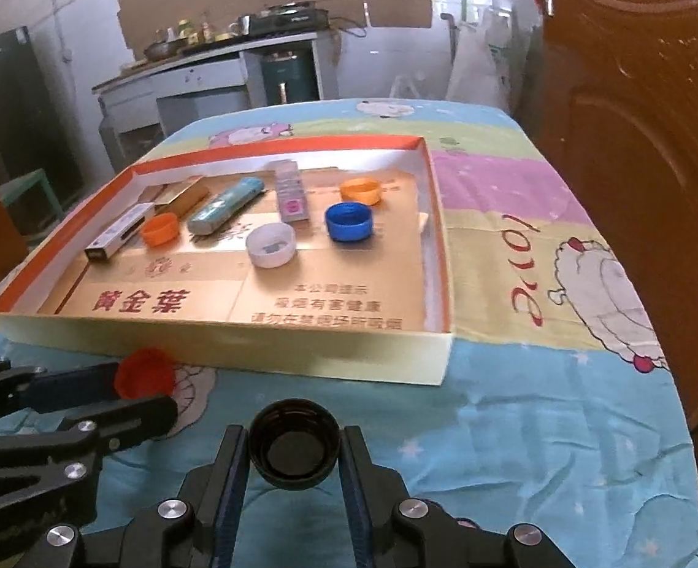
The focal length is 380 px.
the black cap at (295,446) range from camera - 11.9 cm
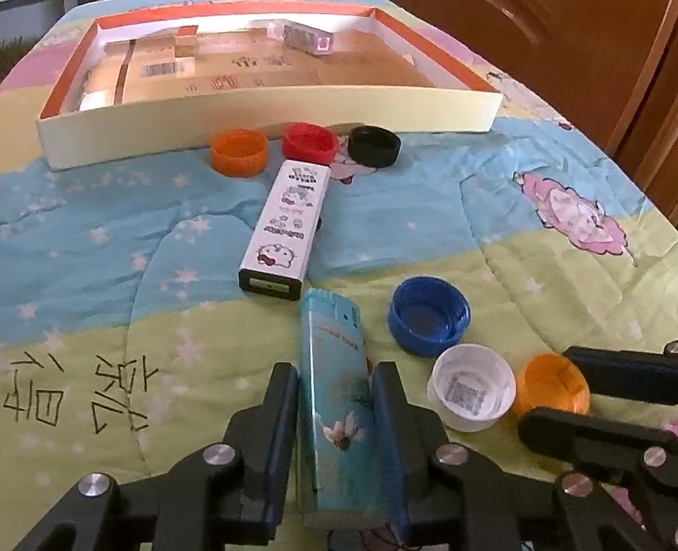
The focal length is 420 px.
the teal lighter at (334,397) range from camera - 11.8 cm
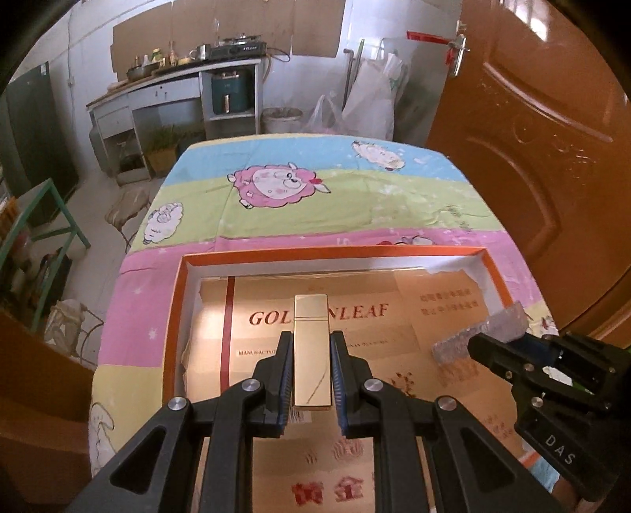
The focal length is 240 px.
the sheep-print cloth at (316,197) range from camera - 28.6 cm
